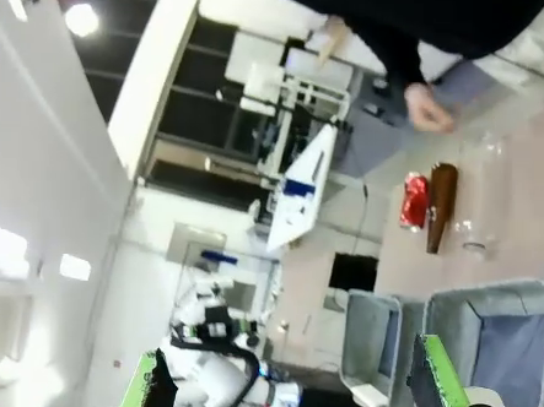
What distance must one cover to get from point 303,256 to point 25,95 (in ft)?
7.34

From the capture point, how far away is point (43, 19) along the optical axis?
9.133 ft

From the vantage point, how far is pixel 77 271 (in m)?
4.20

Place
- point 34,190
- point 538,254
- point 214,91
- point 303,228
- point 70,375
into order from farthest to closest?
point 214,91, point 70,375, point 34,190, point 303,228, point 538,254

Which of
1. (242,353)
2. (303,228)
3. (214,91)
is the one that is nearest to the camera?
(242,353)

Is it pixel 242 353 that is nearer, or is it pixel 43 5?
pixel 242 353

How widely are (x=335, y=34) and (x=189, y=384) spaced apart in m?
2.30

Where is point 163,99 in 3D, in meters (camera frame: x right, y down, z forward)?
(-1.325, -1.294, 5.361)

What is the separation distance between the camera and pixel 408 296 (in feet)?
3.21

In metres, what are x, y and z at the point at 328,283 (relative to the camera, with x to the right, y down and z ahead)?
(0.258, 0.364, 2.014)

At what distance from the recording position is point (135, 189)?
550.1cm

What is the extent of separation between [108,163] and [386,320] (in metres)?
4.25

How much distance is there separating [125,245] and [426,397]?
562.8cm

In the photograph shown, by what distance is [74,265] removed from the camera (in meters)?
4.08

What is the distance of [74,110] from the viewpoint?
362.2 cm

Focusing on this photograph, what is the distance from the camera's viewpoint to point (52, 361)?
3795mm

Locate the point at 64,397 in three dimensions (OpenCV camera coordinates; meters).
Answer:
(-2.282, 2.070, 4.217)

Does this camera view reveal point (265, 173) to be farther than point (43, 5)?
Yes

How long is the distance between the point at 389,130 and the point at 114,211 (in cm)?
322.9

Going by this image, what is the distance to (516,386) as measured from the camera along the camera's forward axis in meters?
0.54

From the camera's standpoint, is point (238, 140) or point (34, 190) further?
point (238, 140)

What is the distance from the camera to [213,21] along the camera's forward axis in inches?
213.08

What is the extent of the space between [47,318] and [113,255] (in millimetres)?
1766
